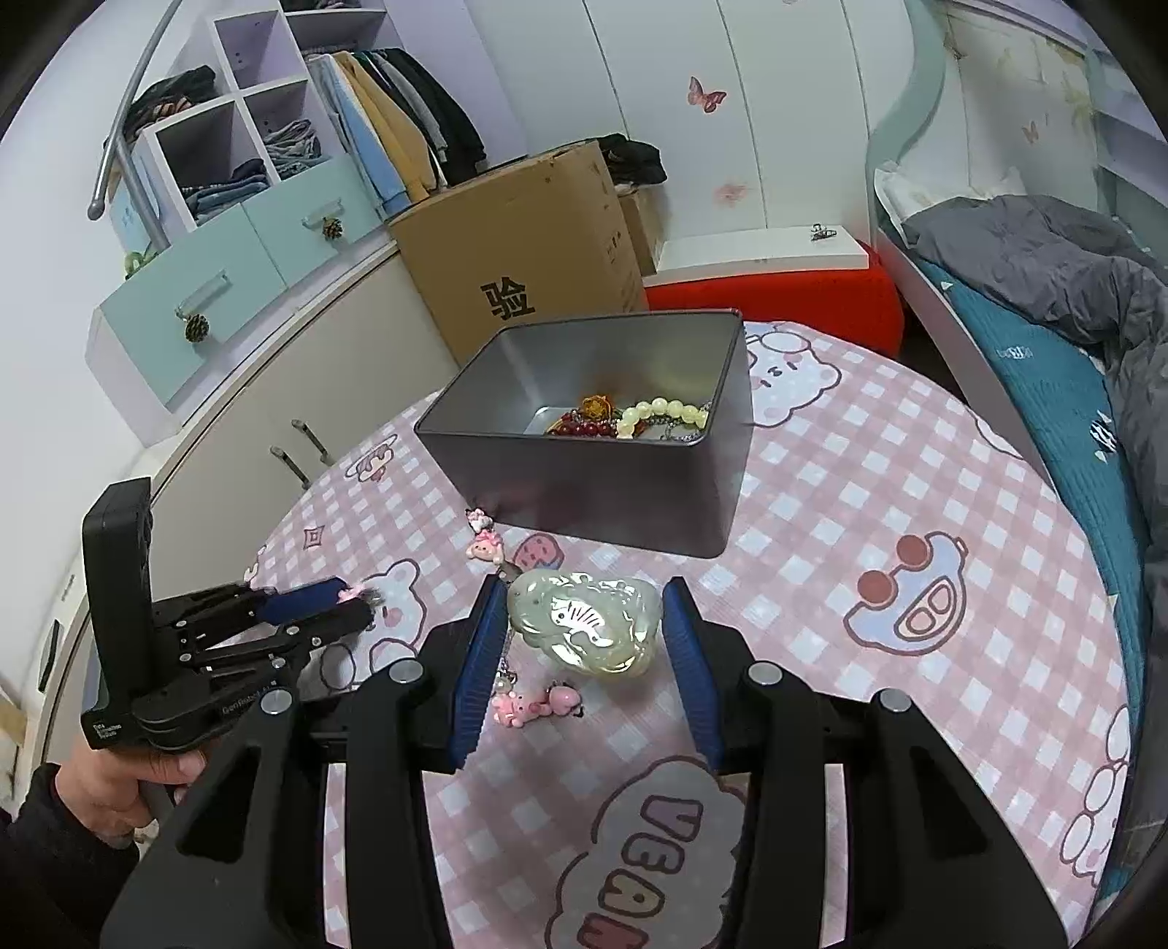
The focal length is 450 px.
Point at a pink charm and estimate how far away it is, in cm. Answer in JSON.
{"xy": [488, 545], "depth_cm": 22.7}
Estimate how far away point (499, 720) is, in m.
0.162
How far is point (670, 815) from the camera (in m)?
0.120
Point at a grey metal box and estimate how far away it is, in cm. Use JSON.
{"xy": [642, 492], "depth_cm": 17.1}
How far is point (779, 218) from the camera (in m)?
1.218
